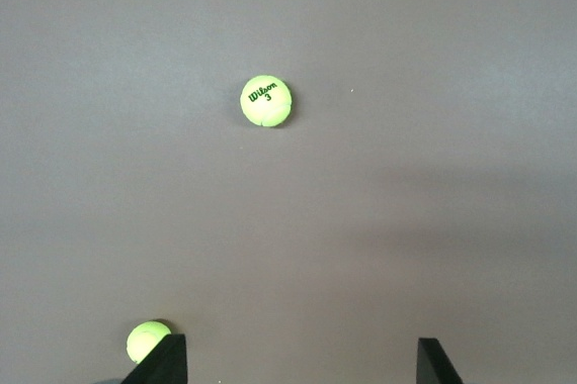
To grasp the tennis ball near (266,101), the jaws have to slide left.
The tennis ball near (266,101) has a depth from the camera of 51.3 cm.
In the wrist camera image, the vertical offset of the tennis ball near (266,101) from the gripper's pointing line is 17.5 cm up.
